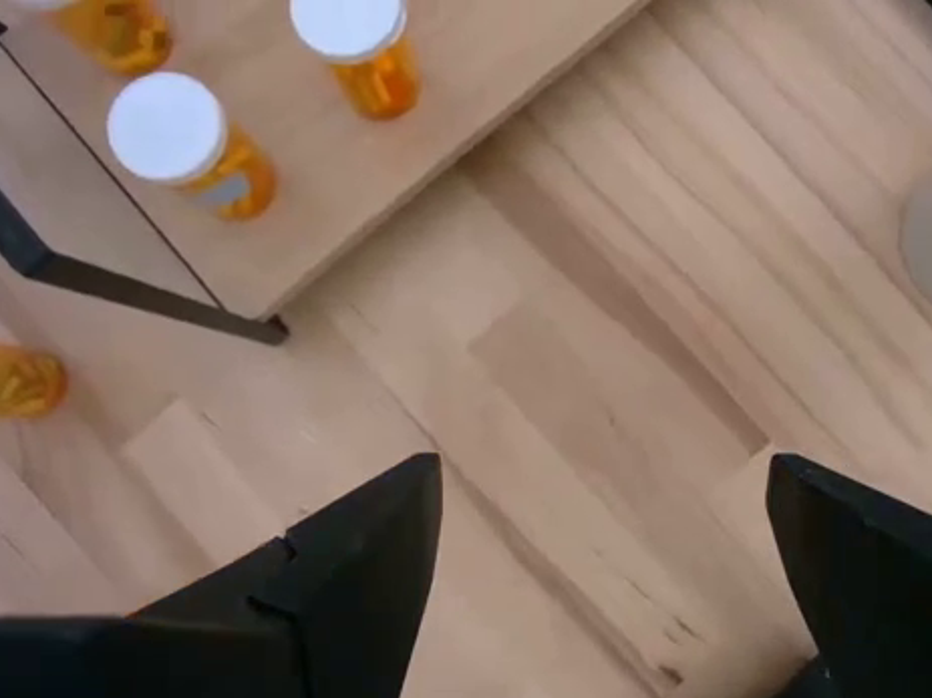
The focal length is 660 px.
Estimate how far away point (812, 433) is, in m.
0.367
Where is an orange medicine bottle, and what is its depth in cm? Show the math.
Location: (178, 143)
Edges: (175, 185), (218, 101)
Size in the image = √((218 - 175)² + (185 - 101)²) = 94 px
True size ≈ 3.8 cm
Depth = focal length · true size / size in the image = 660 · 3.8 / 94 = 26.7 cm
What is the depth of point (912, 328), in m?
0.372
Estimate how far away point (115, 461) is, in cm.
35.9
